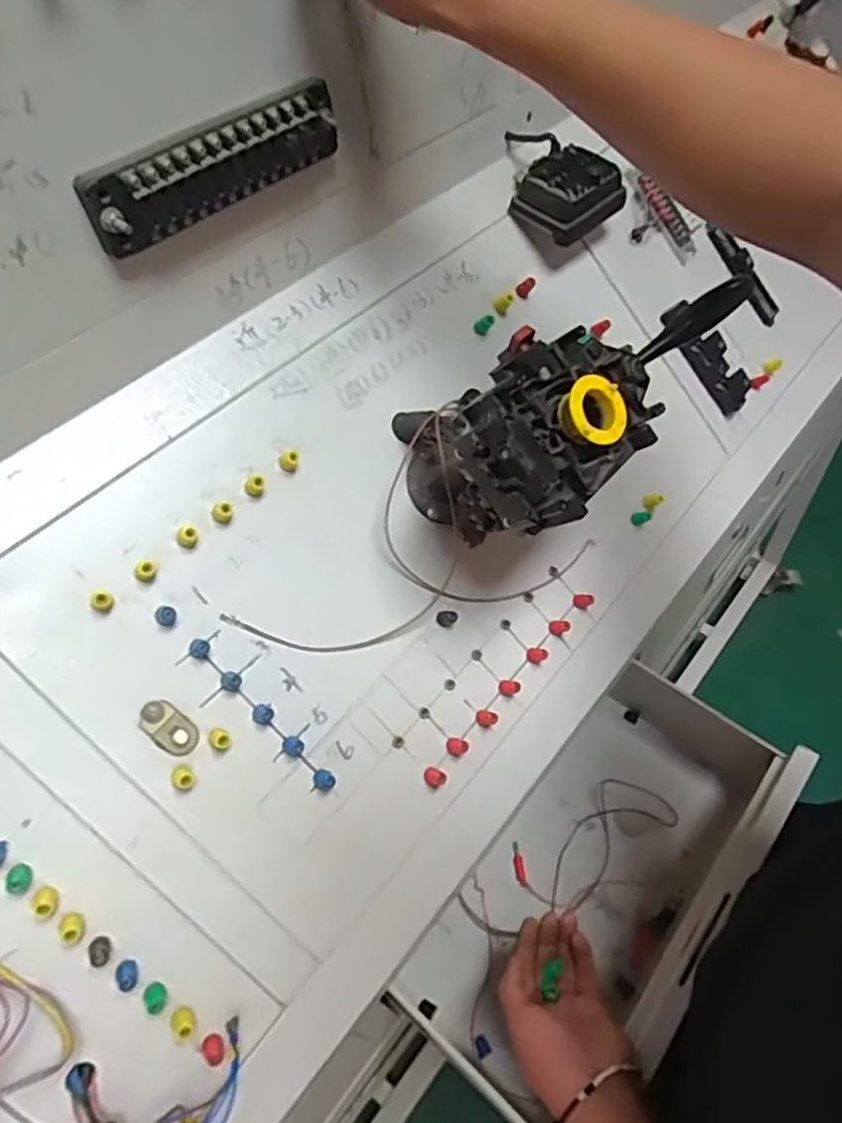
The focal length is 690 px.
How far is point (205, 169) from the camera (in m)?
0.453
